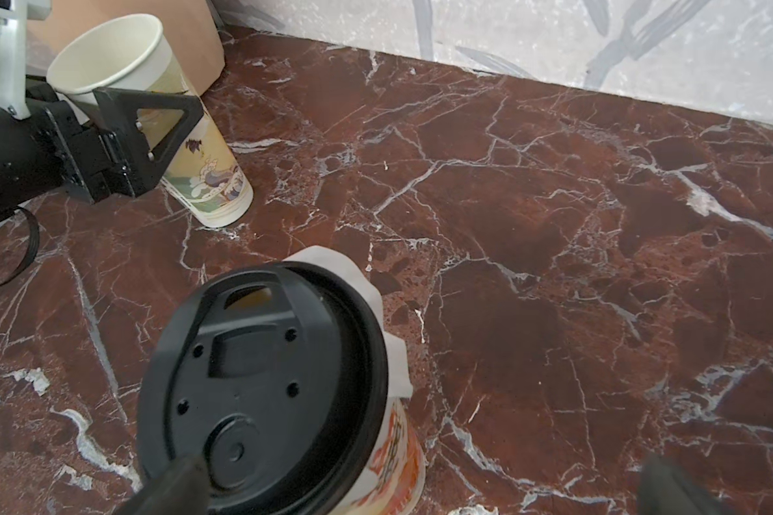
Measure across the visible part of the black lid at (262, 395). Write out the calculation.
Actual span: about 8.2 cm
Opposite edges: (183, 304), (345, 492)
Span in pixels = sqrt((345 - 183)^2 + (492 - 304)^2) = 248 px
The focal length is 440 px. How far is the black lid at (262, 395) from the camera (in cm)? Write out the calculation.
Distance = focal length * actual span / span in pixels = 440 * 8.2 / 248 = 14.5 cm
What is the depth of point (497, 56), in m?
0.510
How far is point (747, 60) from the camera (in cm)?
39.0
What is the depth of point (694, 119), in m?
0.406
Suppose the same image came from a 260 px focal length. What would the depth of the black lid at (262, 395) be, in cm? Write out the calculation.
Distance = focal length * actual span / span in pixels = 260 * 8.2 / 248 = 8.6 cm
